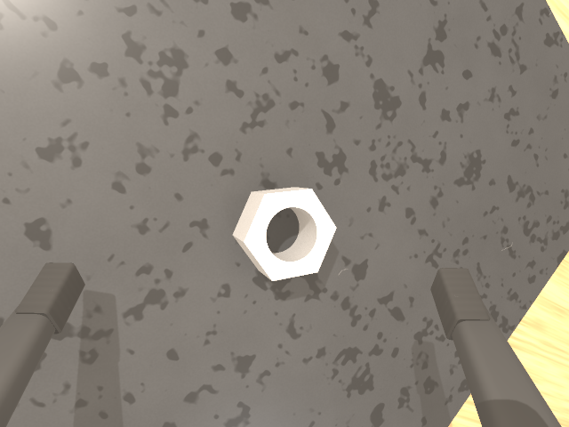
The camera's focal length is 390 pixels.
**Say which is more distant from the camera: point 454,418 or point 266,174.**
Point 454,418

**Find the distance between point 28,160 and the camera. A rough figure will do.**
13 cm

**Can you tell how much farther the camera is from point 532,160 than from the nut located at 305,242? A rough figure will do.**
5 cm

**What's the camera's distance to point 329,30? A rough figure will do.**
16 cm

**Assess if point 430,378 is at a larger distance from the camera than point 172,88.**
Yes

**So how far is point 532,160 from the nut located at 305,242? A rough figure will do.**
14 cm

